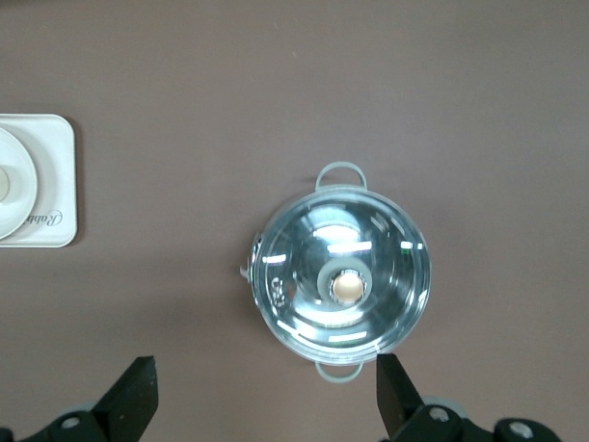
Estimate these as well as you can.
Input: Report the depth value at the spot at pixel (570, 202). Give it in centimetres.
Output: Approximately 63.2 cm.
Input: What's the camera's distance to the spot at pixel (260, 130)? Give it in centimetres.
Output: The camera is 62.1 cm from the spot at pixel (260, 130).
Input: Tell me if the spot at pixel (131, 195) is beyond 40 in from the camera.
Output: No.
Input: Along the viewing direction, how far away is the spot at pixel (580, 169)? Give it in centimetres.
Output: 63.0 cm.
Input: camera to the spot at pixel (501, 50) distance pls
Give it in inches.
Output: The depth is 24.3 in.
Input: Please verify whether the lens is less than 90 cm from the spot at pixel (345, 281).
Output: Yes.
